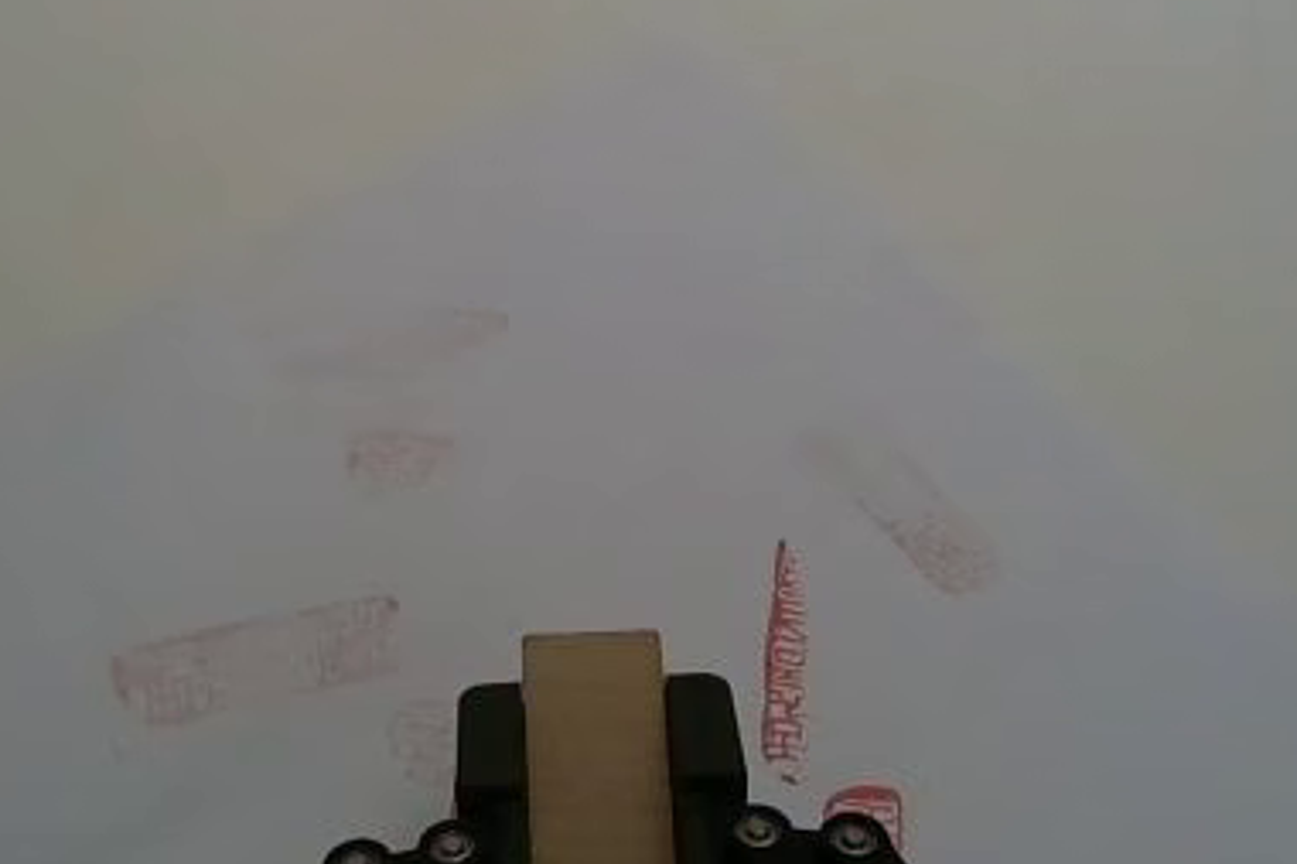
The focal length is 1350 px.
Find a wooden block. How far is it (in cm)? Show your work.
Location: (599, 742)
Endpoints: (531, 819), (671, 814)
Apparent size = √((671 - 531)² + (819 - 814)²) = 140 px
True size ≈ 1.6 cm
Depth = focal length × true size / apparent size = 1350 × 1.6 / 140 = 15.4 cm
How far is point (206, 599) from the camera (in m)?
0.20
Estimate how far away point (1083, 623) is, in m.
0.20
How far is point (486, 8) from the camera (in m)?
0.25
